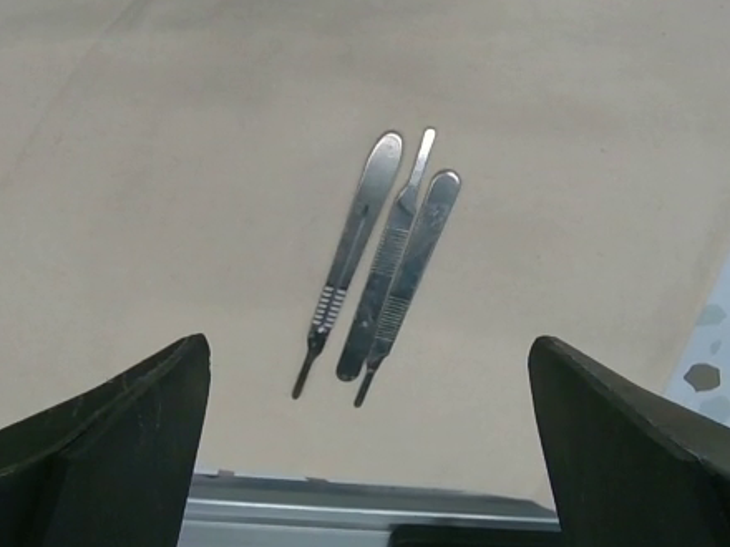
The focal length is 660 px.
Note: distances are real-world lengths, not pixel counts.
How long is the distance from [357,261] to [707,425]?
0.619 feet

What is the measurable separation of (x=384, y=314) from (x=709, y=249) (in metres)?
0.138

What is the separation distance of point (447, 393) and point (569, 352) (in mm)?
185

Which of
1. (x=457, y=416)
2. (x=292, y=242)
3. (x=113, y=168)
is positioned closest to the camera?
(x=113, y=168)

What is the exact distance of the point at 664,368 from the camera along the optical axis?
301 millimetres

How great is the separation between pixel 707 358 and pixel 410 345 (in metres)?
0.145

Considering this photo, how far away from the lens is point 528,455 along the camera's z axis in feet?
1.103

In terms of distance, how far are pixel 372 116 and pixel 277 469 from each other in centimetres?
19.2

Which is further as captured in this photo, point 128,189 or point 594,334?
point 594,334

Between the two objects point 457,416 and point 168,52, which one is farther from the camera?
point 457,416

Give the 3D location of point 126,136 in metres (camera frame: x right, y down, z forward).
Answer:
(-0.088, -0.050, 0.240)

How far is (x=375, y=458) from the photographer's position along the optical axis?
13.15 inches

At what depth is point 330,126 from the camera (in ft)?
0.792

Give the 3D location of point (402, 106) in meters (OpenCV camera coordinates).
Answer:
(0.014, -0.061, 0.238)

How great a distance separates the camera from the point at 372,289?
280 millimetres

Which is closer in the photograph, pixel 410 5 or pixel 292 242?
pixel 410 5

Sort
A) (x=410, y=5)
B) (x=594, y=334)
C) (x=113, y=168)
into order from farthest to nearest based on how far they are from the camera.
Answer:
(x=594, y=334)
(x=113, y=168)
(x=410, y=5)

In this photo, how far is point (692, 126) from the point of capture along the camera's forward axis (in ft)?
0.790

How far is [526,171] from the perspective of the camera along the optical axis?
0.253 meters

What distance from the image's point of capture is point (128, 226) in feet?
0.853

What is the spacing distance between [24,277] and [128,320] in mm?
45

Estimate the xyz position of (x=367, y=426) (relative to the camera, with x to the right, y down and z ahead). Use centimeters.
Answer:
(0.1, 7.6, 32.2)

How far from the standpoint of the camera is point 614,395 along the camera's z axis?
10.5cm
